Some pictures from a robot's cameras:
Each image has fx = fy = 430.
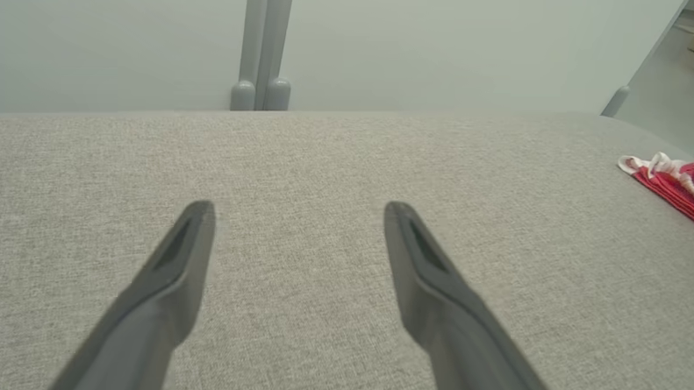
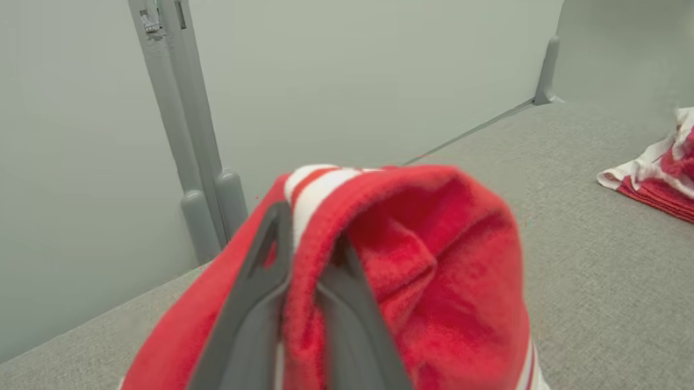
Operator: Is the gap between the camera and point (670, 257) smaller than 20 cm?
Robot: nope
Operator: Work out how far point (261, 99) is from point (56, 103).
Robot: approx. 27.0 cm
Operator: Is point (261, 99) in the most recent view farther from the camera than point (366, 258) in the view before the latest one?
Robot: yep
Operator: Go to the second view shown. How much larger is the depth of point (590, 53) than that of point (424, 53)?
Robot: approx. 99.9 cm
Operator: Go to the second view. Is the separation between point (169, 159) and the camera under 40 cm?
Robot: nope
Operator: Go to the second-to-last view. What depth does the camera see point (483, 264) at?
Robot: approx. 25.5 cm
